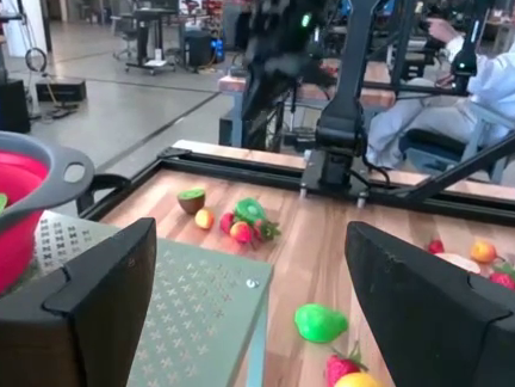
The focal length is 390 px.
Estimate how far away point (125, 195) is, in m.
0.730
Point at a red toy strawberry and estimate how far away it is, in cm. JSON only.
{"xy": [508, 274], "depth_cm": 50.0}
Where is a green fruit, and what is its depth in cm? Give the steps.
Pixel: (321, 321)
Endpoints: (296, 323), (347, 323)
Span in pixels = 347 - 296 = 51 px
True span ≈ 6.1 cm
Depth = focal length · true span / span in pixels = 390 · 6.1 / 51 = 46.6 cm
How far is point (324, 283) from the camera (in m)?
0.519
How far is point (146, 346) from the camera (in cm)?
23.3
